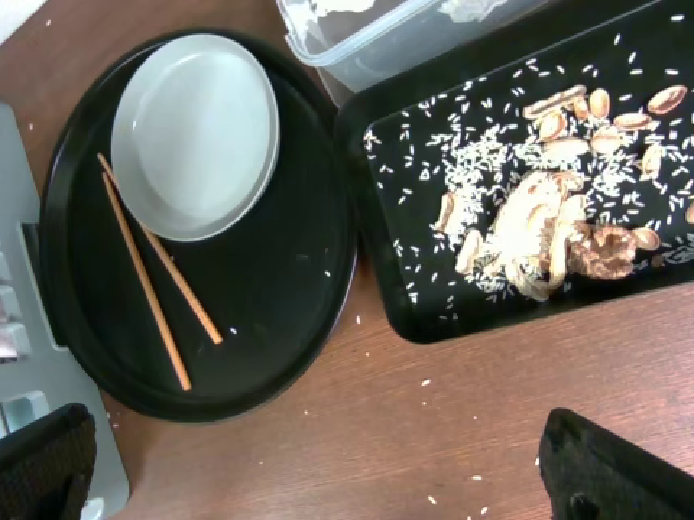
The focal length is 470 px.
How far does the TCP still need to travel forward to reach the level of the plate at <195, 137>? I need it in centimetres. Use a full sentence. Measured along the approach axis, the fingertips are short of the plate at <195, 137> by 38.0 centimetres.
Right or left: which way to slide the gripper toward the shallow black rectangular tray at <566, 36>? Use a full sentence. To center on the shallow black rectangular tray at <566, 36>, the arm must translate right.
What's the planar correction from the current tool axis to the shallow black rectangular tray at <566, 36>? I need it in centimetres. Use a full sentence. To line the gripper up with the shallow black rectangular tray at <566, 36> in its own frame, it should move 17.0 centimetres right and 7.8 centimetres up.
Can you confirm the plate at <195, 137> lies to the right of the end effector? no
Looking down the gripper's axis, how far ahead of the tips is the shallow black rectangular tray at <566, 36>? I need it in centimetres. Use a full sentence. Along where the gripper points, the separation between its tips and the shallow black rectangular tray at <566, 36> is 28.4 centimetres.
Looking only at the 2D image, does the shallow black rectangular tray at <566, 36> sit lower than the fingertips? No.
